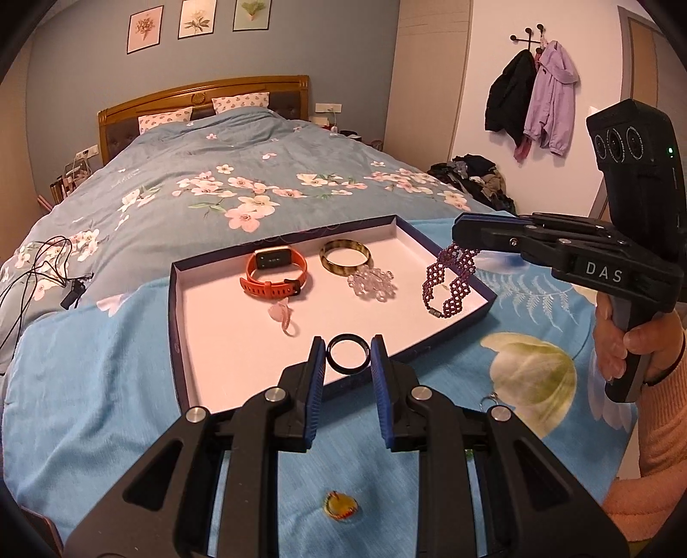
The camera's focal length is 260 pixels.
For this image, determine the depth of the spot at pixel (x=299, y=474). Measure in inches.
5.3 inches
the spot at pixel (x=203, y=325) or the spot at pixel (x=555, y=201) nearer to camera
the spot at pixel (x=203, y=325)
Is the spot at pixel (x=338, y=107) set back farther from the camera than the spot at pixel (x=311, y=206)? (yes/no)
yes
Distance of the spot at pixel (x=461, y=76) from the lens, in inches?
55.7 inches
camera to the spot at pixel (x=173, y=211) distance pls
Measure in inches.
18.0 inches
how far away is the spot at pixel (x=203, y=325) from the spot at pixel (x=555, y=201)
Measure in inches.
68.6 inches
